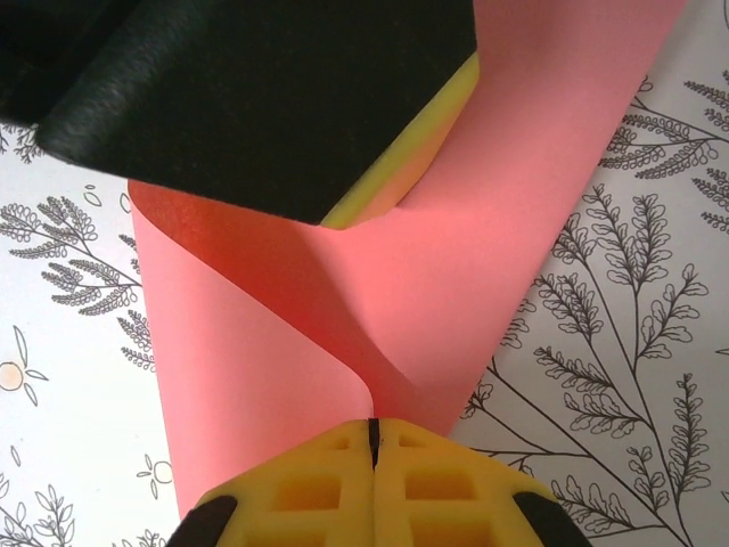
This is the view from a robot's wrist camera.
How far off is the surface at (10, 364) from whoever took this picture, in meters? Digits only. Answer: 0.122
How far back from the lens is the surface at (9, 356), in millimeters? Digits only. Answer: 122
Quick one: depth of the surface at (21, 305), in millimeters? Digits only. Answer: 122
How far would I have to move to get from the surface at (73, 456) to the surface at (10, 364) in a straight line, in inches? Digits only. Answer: 1.2
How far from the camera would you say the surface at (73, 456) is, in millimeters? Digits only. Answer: 117
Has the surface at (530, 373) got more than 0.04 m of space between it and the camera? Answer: Yes.
